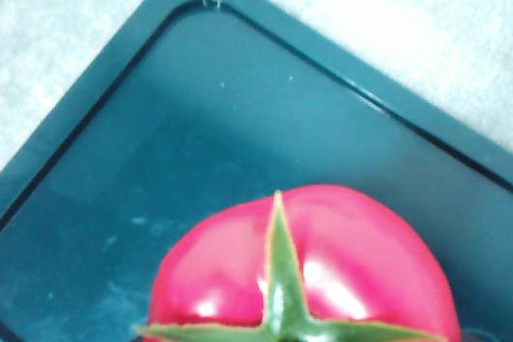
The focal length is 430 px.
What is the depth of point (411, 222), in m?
0.147
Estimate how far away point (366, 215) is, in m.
0.085
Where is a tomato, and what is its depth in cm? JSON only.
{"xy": [304, 332], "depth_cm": 7.2}
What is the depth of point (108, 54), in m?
0.159
